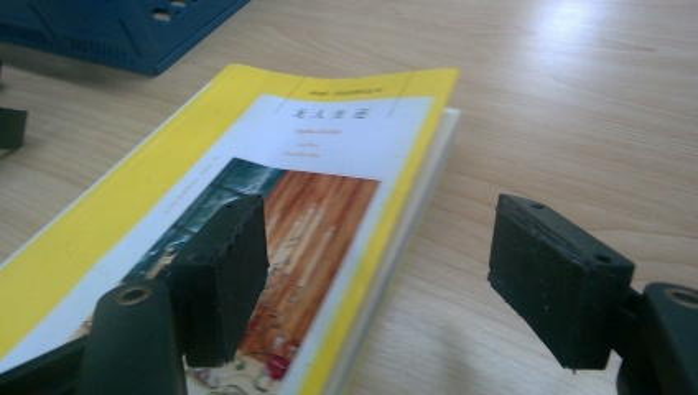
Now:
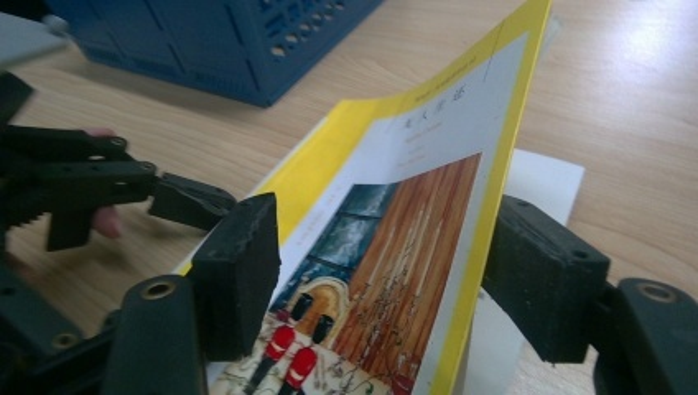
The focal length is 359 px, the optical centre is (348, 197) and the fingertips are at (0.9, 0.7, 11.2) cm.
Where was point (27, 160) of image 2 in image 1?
out of view
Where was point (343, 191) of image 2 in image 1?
[221, 163]
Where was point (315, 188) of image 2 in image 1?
[190, 155]
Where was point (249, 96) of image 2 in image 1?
[132, 63]
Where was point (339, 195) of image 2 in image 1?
[217, 166]
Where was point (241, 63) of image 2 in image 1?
[113, 24]
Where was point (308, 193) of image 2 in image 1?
[182, 159]
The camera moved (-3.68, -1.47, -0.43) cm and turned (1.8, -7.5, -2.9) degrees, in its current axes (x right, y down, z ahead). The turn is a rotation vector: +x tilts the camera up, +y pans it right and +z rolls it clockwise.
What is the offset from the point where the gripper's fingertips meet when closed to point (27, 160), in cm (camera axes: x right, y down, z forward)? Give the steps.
Same point in image 1: out of view, so can't triangulate
Depth by eye ≈ 14.2 cm
Right of the camera = (x − centre x) × depth ÷ focal length = (27 − 348) × 14.2 ÷ 359 = -12.7 cm
Down from the camera = (y − centre y) × depth ÷ focal length = (160 − 197) × 14.2 ÷ 359 = -1.5 cm
From the fingertips = (right, down, depth) − fingertips = (-12.7, -1.5, 14.2) − (0.9, 0.7, 11.2) = (-13.6, -2.2, 3.0) cm
Between the fingers? no
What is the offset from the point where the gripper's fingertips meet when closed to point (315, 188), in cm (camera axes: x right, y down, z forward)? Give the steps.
Same point in image 1: (190, 155)
Lens distortion: small
Without the rotation = (190, 155) rotated by (-1.8, 7.5, 2.9) degrees = (246, 162)
Parallax in x = 246 − 315 = -69 px
Pixels from centre = 246 − 348 = -102 px
Depth = (focal length × move right − pixels from centre × move ahead) ÷ parallax = (359 × (-3.68) − (-102) × (-0.43)) ÷ (-69) = (-1321.12 − 43.86) ÷ (-69) = -1364.98 ÷ (-69) = 19.8 cm
Right of the camera = (x − centre x) × depth ÷ focal length = (315 − 348) × 19.8 ÷ 359 = -1.8 cm
Down from the camera = (y − centre y) × depth ÷ focal length = (188 − 197) × 19.8 ÷ 359 = -0.5 cm
From the fingertips = (right, down, depth) − fingertips = (-1.8, -0.5, 19.8) − (0.9, 0.7, 11.2) = (-2.7, -1.2, 8.6) cm
Between the fingers? no
